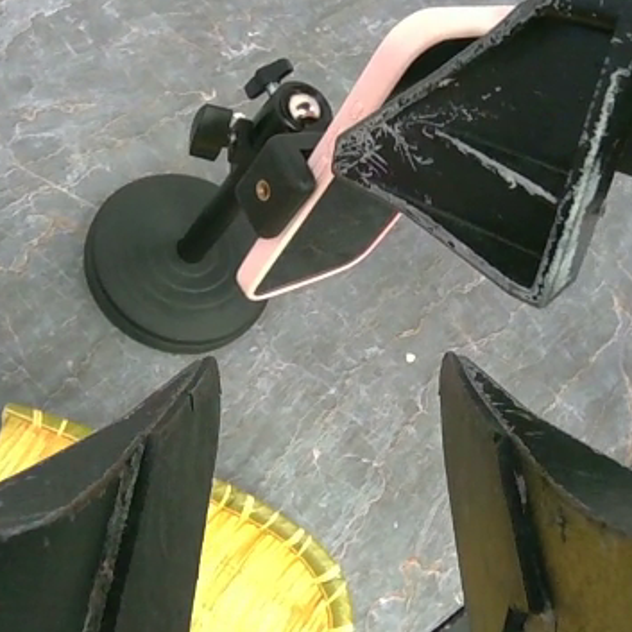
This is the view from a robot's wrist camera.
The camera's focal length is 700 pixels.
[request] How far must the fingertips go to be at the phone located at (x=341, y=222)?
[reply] I estimate 13.9cm.
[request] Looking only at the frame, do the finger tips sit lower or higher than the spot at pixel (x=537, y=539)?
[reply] The finger tips are higher in the frame.
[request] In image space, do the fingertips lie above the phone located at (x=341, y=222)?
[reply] No.
